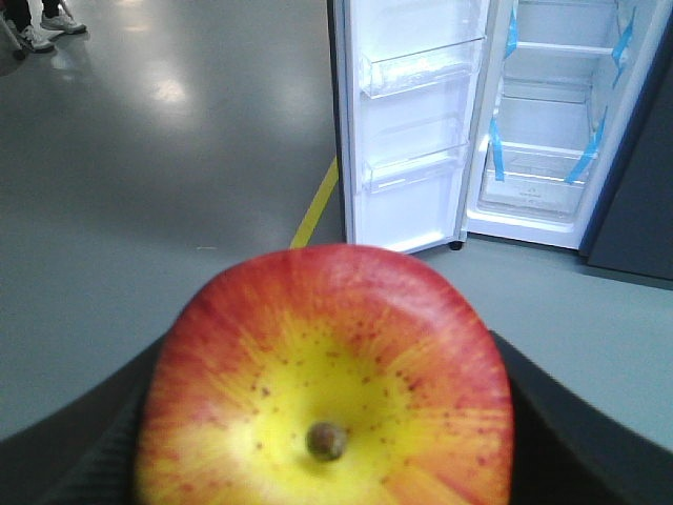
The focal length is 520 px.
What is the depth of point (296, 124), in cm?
230.3
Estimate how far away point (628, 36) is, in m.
1.321
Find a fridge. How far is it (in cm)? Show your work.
Pixel: (485, 110)
Opposite edges: (337, 126), (627, 126)
Size in pixels = 627 − 337 = 290 px
Real size ≈ 74.7 cm
Distance = focal length × real size / size in pixels = 520 × 74.7 / 290 = 133.9 cm
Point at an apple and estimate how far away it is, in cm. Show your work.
Pixel: (328, 374)
Opposite edges: (155, 374), (506, 374)
Size in pixels = 506 − 155 = 351 px
Real size ≈ 5.9 cm
Distance = focal length × real size / size in pixels = 520 × 5.9 / 351 = 8.7 cm
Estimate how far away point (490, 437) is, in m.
0.083
